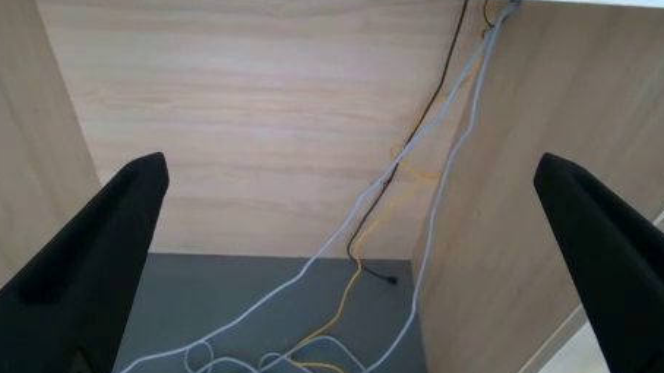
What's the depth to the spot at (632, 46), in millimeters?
489
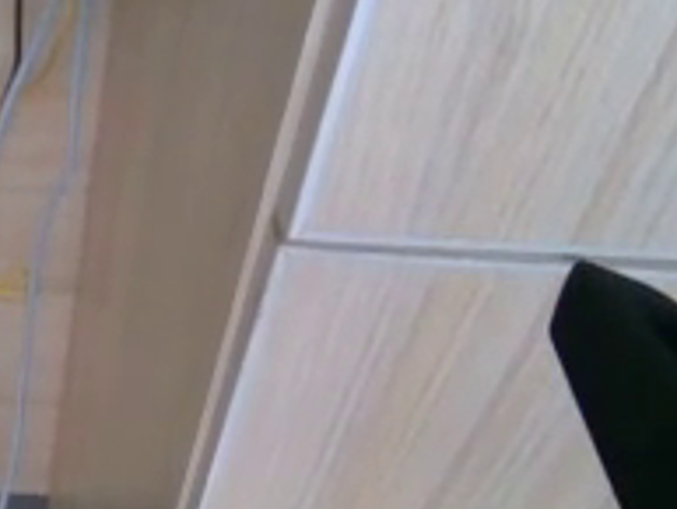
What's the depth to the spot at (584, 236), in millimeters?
399
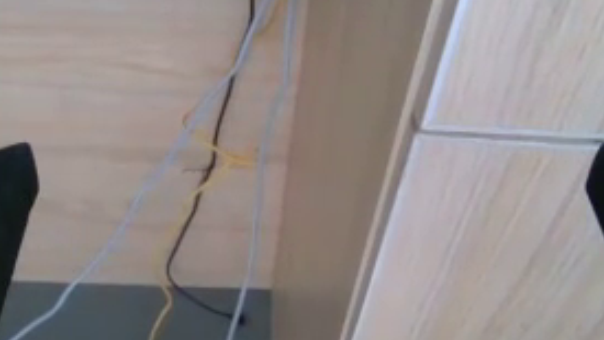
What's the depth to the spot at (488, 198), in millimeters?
414
